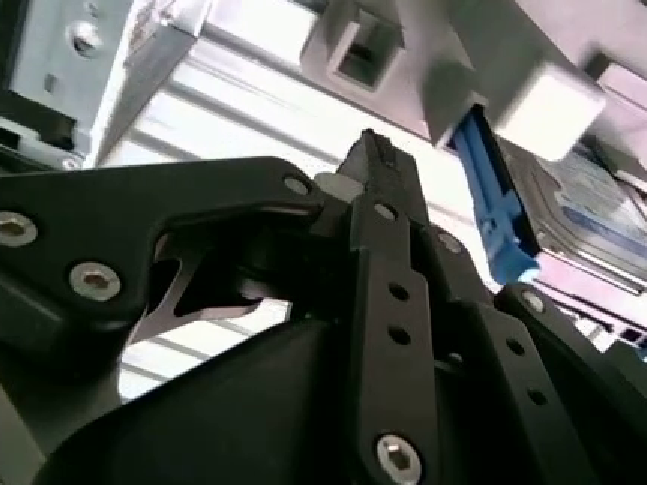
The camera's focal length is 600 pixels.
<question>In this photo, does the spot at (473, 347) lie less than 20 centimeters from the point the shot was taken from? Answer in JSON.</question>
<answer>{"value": true}</answer>
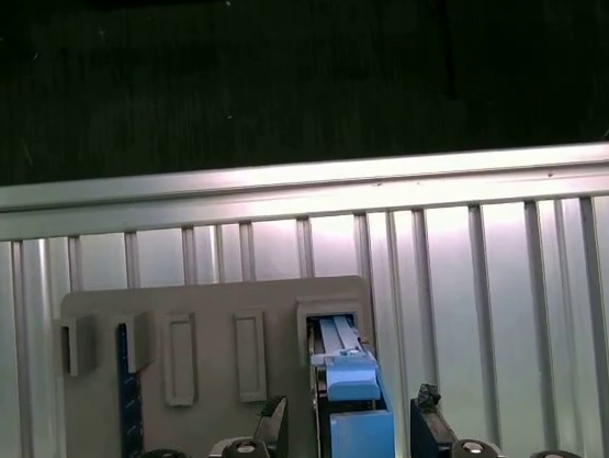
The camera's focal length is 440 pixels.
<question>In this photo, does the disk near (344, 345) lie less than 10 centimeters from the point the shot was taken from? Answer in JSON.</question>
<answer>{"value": false}</answer>
